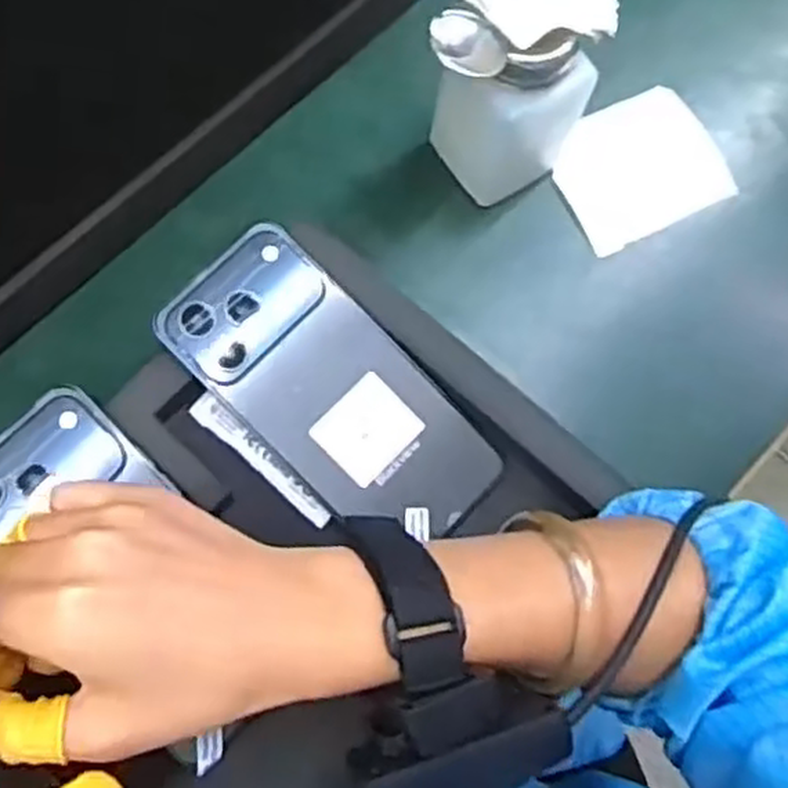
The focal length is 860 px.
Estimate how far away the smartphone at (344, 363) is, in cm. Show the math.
Opposite edges: (196, 277), (448, 531)
Physical size parallel to the image plane ≈ 16.1 cm
Apparent size = √((448 − 196)² + (531 − 277)²) = 358 px
Depth = focal length × physical size / apparent size = 860 × 16.1 / 358 = 38.7 cm
